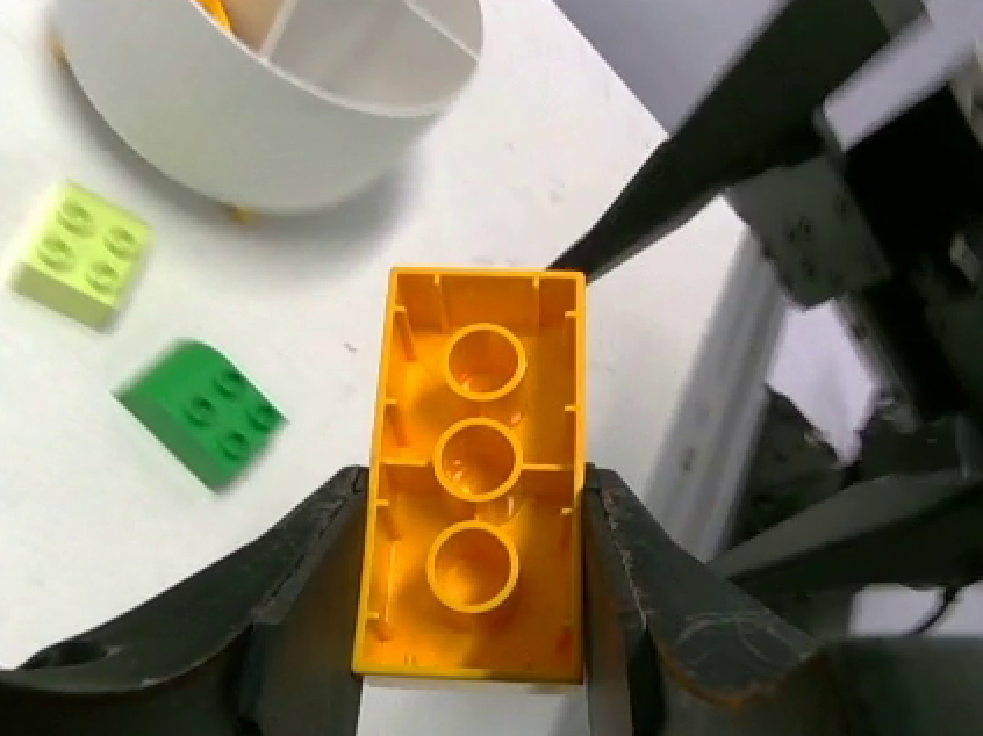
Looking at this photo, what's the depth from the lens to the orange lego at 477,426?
~14.0 centimetres
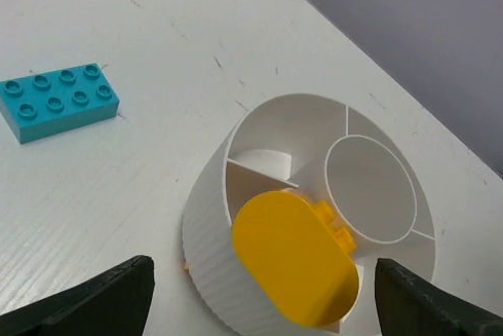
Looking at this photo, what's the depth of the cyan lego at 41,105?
~24.0 centimetres
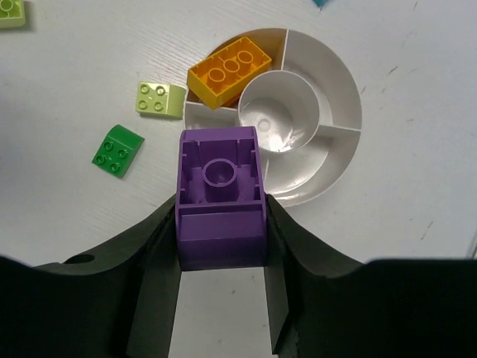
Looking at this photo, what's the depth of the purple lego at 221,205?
~11.6 centimetres
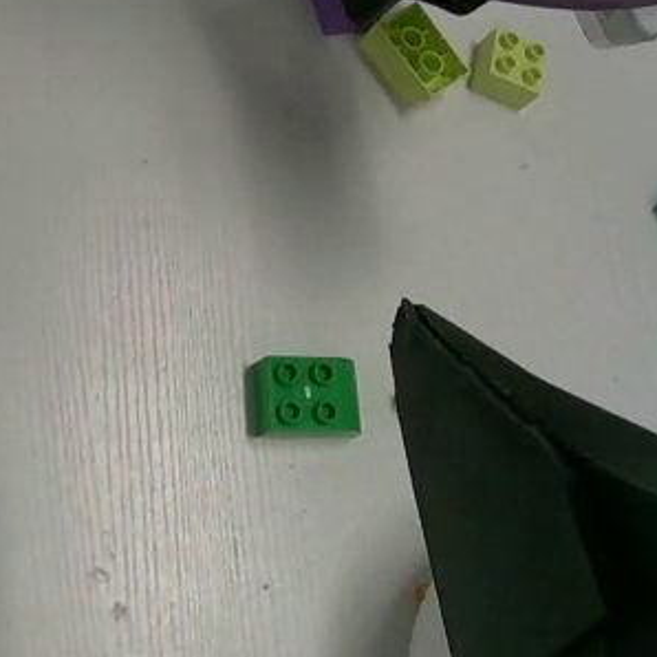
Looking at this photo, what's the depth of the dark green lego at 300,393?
~36.0 centimetres
